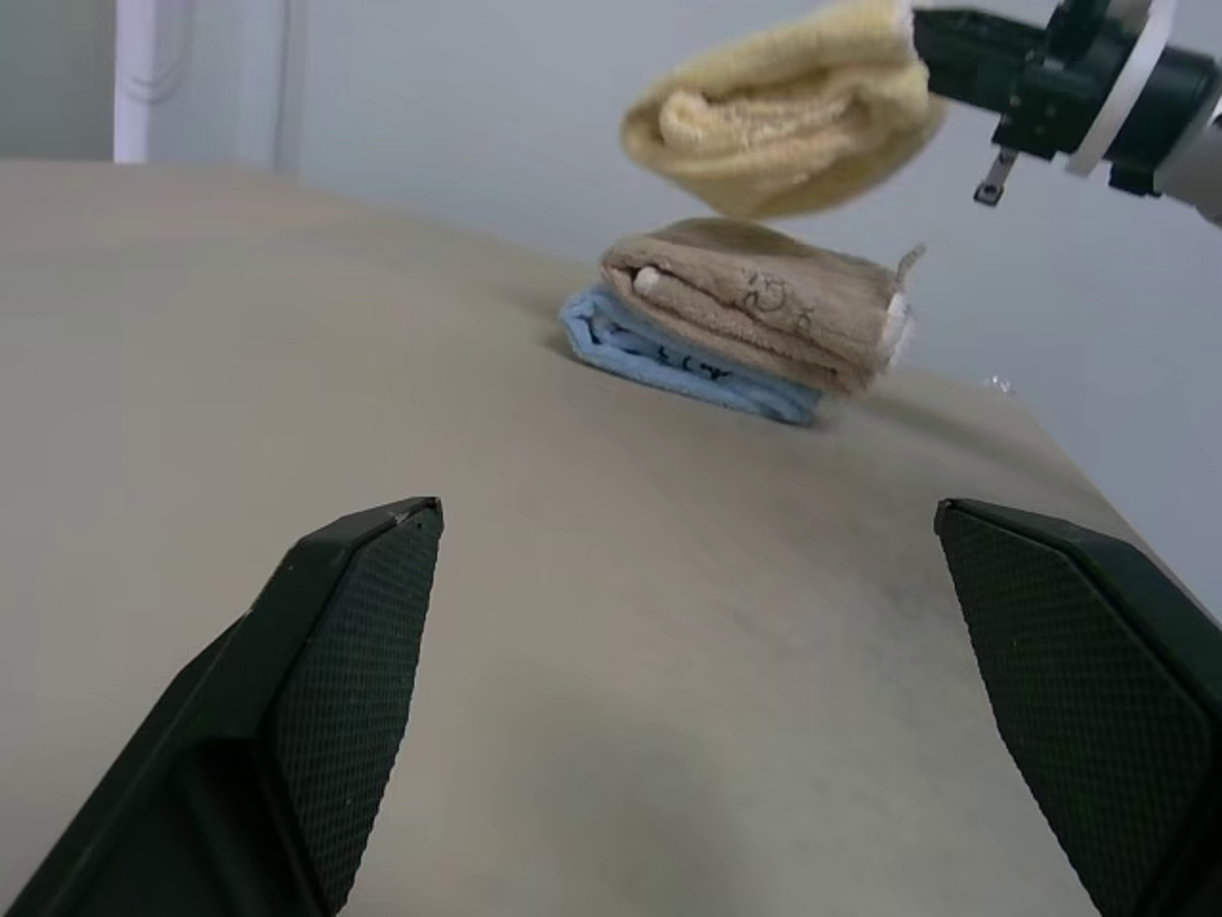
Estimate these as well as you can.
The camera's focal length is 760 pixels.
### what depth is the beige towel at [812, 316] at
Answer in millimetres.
Around 353 millimetres.

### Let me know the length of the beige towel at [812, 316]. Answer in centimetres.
Around 15.1 centimetres.

